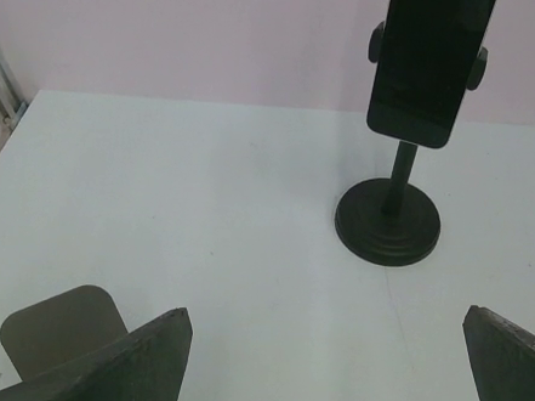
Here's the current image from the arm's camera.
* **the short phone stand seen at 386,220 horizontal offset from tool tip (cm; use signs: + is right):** +6
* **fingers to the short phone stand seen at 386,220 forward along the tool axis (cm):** 26
